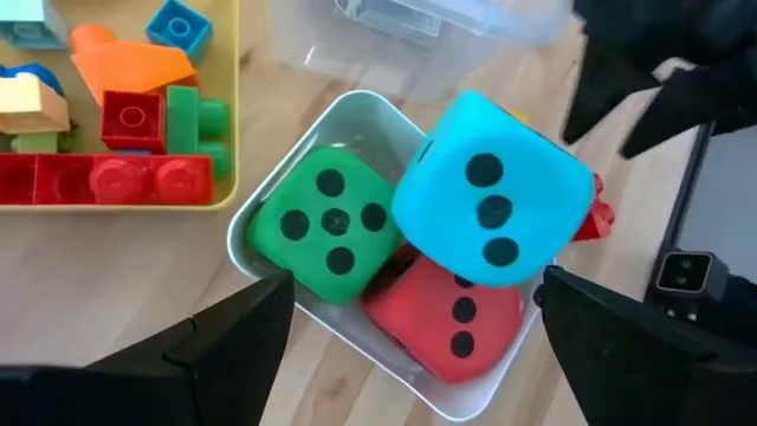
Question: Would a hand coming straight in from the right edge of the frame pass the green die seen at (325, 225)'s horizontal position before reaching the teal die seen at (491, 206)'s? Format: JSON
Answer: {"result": "no"}

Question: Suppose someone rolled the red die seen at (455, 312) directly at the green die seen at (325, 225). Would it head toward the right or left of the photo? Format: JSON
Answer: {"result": "left"}

